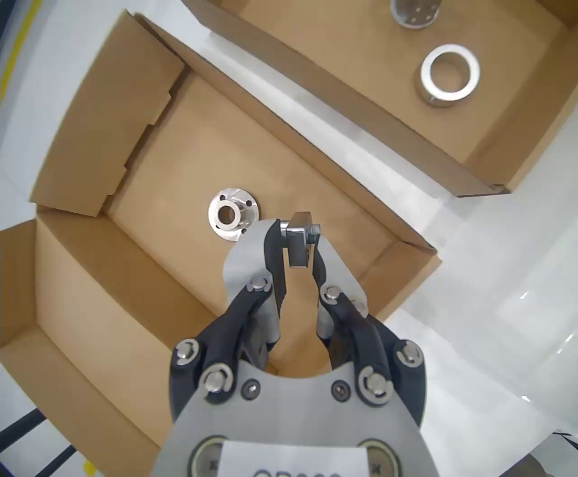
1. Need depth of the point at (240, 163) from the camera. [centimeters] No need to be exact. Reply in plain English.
Somewhere near 22 centimetres.
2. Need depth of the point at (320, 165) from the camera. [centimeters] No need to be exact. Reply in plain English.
Somewhere near 18 centimetres.
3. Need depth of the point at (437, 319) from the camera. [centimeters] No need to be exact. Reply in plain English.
Somewhere near 22 centimetres.
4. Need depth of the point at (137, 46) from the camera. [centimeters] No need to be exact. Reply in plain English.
Somewhere near 16 centimetres.
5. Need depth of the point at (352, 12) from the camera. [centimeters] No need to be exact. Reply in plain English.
Somewhere near 18 centimetres.
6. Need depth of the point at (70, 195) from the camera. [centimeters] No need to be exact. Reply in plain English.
Somewhere near 21 centimetres.
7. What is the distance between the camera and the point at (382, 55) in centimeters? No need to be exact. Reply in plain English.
That's 19 centimetres.
